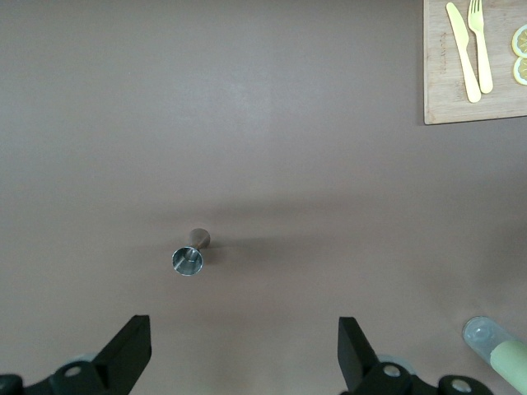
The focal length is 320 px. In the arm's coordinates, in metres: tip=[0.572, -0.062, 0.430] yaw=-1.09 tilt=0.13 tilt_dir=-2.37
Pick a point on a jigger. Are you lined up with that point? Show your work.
Jigger: at (190, 254)
Spot straight below the gripper: (251, 184)
Error right in the picture ≈ -0.101 m
Error up in the picture ≈ -0.094 m
Picture right, in the arm's axes = (cos(yaw), sin(yaw)) = (cos(-1.09), sin(-1.09)) = (0.462, -0.887)
Picture up, in the arm's axes = (-sin(yaw), cos(yaw)) = (0.887, 0.462)
Move = error right × picture right + error up × picture up = -0.101 × (0.462, -0.887) + (-0.094) × (0.887, 0.462) = (-0.130, 0.046) m
Target = tip + move = (0.572, -0.062) + (-0.130, 0.046) = (0.442, -0.016) m
Distance to move = √((-0.130)² + 0.046²) = 0.138 m
Lined up (within 0.02 m)? 0.138 ≥ 0.02, so no
